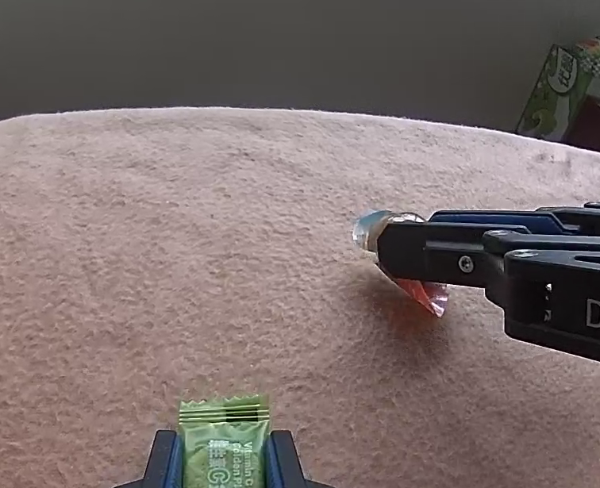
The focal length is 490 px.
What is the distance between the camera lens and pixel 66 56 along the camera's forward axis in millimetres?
575

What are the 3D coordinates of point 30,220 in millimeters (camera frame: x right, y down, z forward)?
(-101, -12, 166)

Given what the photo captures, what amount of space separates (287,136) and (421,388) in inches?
5.83

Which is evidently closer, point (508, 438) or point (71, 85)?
point (508, 438)

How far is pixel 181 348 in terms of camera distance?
141 millimetres

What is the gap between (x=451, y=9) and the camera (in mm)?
710

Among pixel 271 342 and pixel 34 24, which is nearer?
pixel 271 342

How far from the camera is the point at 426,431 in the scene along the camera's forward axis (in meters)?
0.140

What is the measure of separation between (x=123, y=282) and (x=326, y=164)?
0.392ft

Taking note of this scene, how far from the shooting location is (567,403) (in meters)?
0.161

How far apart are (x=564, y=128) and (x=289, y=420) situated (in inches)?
35.55

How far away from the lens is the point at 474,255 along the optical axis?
0.133 meters

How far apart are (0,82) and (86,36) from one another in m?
0.138

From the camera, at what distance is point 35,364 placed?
0.124 meters

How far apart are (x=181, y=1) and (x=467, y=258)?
0.590 metres

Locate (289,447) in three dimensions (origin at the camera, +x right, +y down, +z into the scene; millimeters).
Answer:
(-2, 47, 106)

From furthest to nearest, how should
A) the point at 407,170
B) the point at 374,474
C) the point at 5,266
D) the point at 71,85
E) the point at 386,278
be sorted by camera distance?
the point at 71,85, the point at 407,170, the point at 386,278, the point at 5,266, the point at 374,474

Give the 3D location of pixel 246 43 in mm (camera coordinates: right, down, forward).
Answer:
(-67, -290, 657)

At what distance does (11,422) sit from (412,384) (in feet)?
0.404

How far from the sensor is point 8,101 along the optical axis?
1.900 feet

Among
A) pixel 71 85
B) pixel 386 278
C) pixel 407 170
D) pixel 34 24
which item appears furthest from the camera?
pixel 71 85

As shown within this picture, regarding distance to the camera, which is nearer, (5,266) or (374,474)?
(374,474)

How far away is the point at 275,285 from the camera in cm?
17.0
